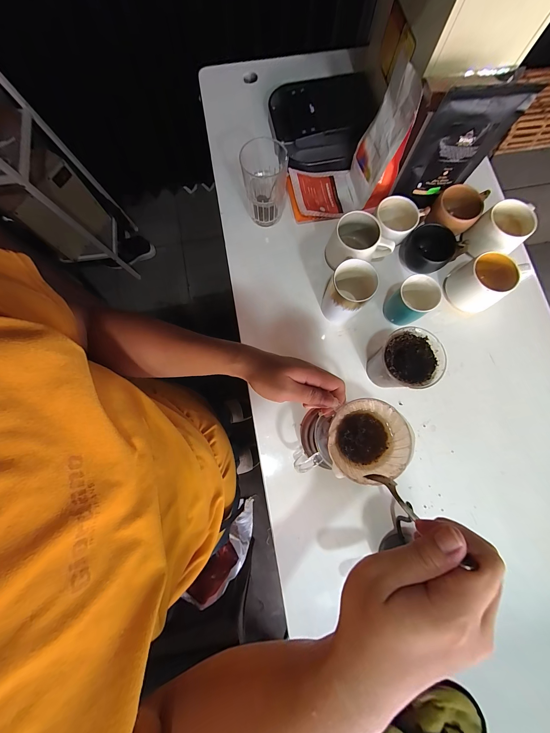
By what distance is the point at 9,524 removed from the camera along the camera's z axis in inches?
5.64

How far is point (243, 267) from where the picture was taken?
529 mm

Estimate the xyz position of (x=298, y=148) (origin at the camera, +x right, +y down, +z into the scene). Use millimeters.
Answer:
(48, -448, 528)

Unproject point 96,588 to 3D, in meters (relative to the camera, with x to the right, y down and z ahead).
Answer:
(-0.122, 0.151, 0.175)

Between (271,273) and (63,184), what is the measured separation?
3.828 ft

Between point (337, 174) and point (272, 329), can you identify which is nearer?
point (272, 329)

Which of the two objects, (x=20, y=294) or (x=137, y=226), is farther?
(x=137, y=226)

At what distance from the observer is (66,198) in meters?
1.103

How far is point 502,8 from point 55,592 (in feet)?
2.611

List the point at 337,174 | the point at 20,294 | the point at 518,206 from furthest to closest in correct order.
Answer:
the point at 337,174
the point at 518,206
the point at 20,294

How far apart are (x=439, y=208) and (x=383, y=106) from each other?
196 millimetres

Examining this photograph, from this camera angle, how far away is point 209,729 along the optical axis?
20.3 cm

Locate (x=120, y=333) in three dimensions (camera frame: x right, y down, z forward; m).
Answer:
(-0.192, -0.042, 0.319)

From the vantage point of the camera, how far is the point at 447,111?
0.368 meters

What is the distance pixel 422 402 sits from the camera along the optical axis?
458 millimetres

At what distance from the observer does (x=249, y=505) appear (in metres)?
1.270

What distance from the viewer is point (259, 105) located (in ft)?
1.987

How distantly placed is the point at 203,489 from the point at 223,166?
65.9 cm

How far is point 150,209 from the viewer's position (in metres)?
1.596

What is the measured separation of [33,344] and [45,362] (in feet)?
0.046

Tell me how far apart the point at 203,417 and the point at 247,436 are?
92.1 cm

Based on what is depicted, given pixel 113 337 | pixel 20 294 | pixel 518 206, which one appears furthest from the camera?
pixel 518 206

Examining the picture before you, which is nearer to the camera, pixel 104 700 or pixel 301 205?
pixel 104 700
